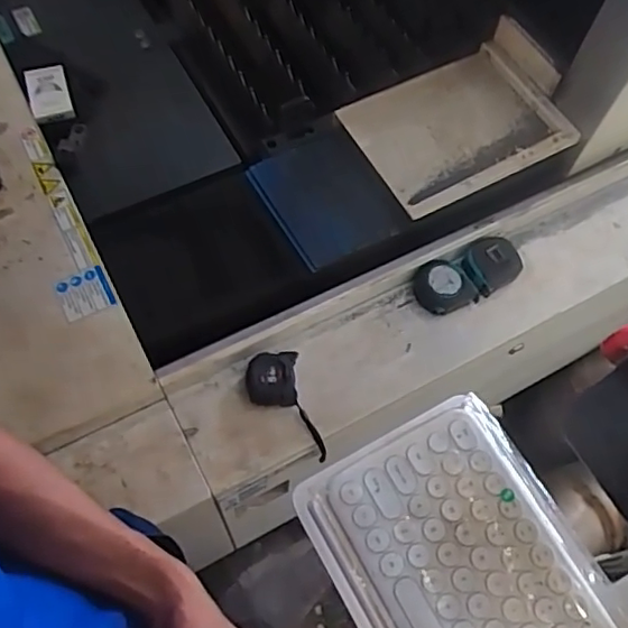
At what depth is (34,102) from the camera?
3.264 feet

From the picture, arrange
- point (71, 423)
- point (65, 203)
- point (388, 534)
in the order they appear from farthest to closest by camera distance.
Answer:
point (65, 203) → point (71, 423) → point (388, 534)

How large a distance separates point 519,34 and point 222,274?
61.7 cm

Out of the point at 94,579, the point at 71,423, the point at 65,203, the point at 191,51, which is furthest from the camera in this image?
the point at 191,51

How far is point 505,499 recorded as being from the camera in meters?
0.470

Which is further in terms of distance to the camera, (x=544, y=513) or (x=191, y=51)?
(x=191, y=51)

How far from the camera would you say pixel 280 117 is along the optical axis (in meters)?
1.058

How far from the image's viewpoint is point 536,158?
0.982 meters

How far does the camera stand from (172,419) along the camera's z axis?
84.0 cm

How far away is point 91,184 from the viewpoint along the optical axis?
939mm

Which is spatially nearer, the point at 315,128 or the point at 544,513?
the point at 544,513

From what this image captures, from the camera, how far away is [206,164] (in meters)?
0.994

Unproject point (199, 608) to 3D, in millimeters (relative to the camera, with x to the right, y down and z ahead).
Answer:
(-91, 233, 509)

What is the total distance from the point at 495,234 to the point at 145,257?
0.514m

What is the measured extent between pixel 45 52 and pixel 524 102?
792 mm

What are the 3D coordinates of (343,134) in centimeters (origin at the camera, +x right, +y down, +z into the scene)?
(4.7, -28.4, 101.2)

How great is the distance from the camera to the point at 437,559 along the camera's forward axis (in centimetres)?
45.7

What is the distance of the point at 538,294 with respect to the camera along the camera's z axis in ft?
3.151

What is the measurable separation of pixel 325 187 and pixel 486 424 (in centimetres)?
56.6

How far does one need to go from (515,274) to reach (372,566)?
22.93 inches

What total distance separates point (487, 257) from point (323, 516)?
560mm

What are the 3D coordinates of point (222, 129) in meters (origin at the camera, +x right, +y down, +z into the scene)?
(-0.151, -0.305, 1.063)

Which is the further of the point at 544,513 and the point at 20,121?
the point at 20,121
